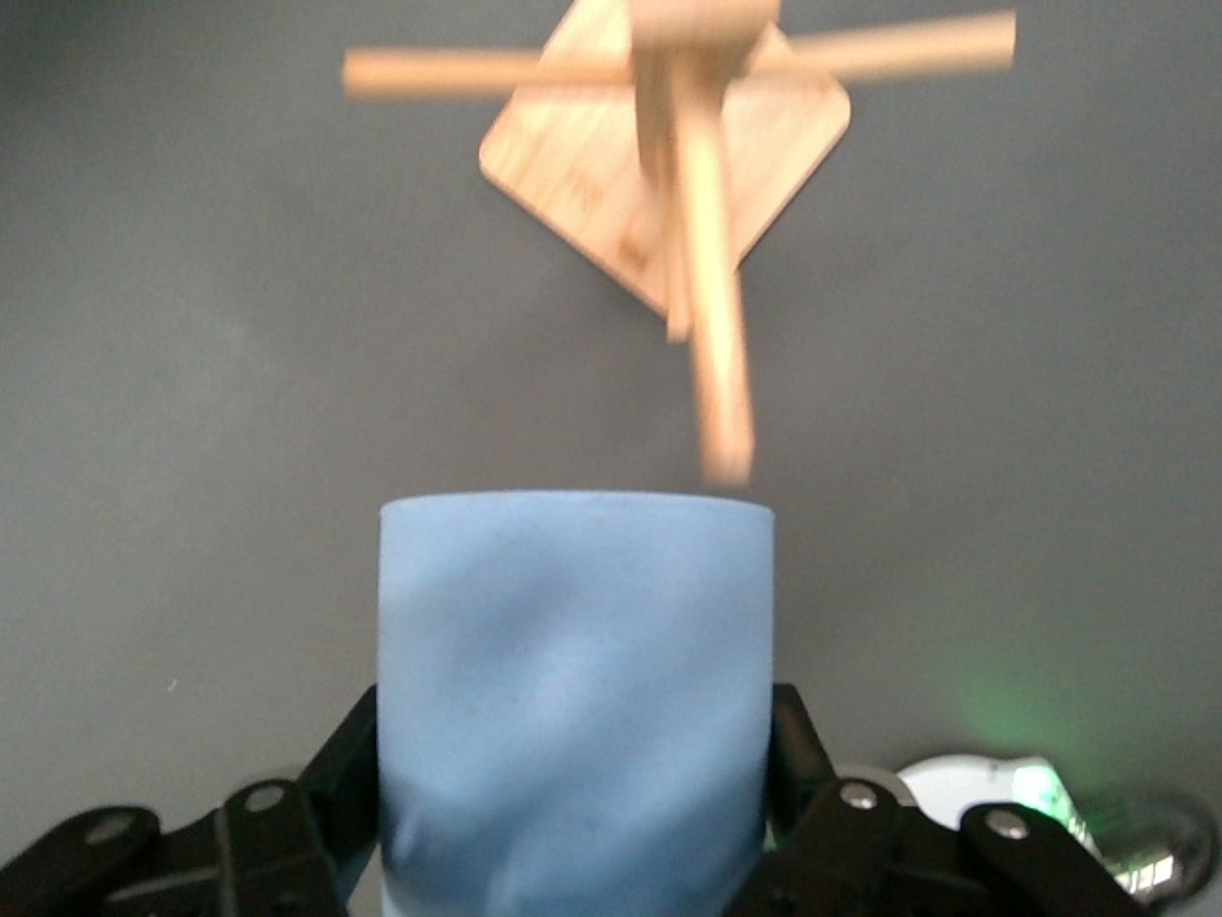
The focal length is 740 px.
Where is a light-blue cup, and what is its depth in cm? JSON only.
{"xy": [575, 640], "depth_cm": 10.0}
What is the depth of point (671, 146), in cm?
14.7
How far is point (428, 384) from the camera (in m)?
0.49
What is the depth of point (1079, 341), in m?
0.47
